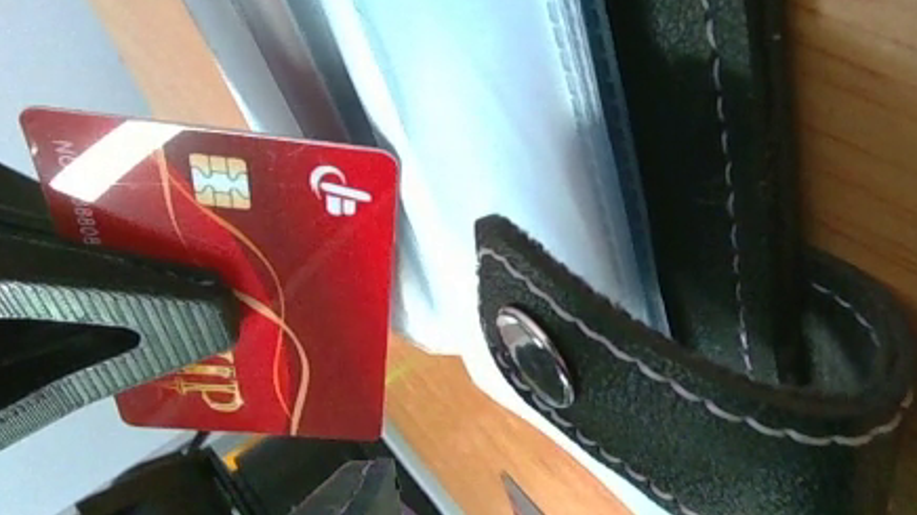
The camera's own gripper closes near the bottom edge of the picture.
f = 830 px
How far to go forward till I'm level with the red credit card seen at (291,217)? A rough figure will do. Spell it out.
Answer: two inches
Do I correct left or right to get aligned with the red credit card seen at (291,217)?
Answer: left
you're the gripper. is the card holder seen at (749,421) less than 0.85 inches from your fingertips? (yes/no)
Answer: no
